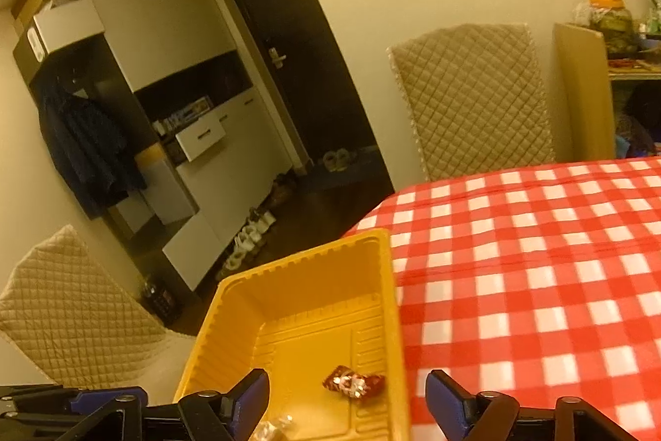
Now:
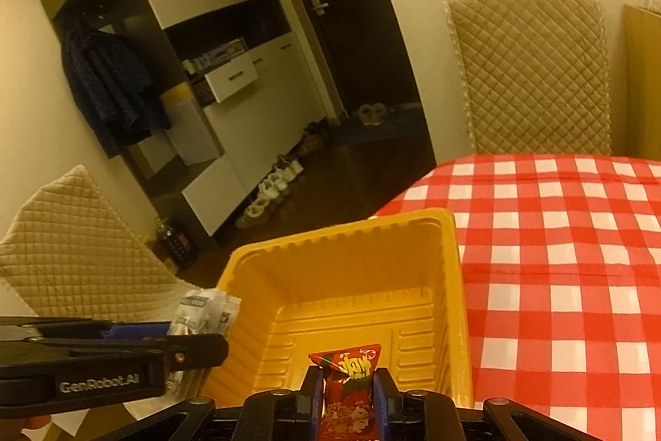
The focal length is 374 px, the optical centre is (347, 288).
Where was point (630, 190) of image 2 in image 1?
[550, 191]
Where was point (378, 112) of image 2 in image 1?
[342, 158]
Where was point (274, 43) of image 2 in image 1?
[238, 99]
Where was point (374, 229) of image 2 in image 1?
[329, 251]
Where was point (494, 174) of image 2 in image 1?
[431, 198]
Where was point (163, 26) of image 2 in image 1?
[133, 89]
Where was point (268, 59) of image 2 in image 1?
[233, 115]
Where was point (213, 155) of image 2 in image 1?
[189, 213]
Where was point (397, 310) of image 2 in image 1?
[354, 313]
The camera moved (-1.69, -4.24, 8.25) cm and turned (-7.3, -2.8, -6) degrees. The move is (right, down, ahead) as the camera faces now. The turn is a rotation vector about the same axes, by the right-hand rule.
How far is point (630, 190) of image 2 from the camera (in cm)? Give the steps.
In image 1: (550, 191)
Lens distortion: too large to triangulate
Estimated depth ~ 33.3 cm
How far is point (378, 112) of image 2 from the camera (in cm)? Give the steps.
In image 1: (342, 158)
Lens distortion: too large to triangulate
Estimated depth ~ 268.2 cm
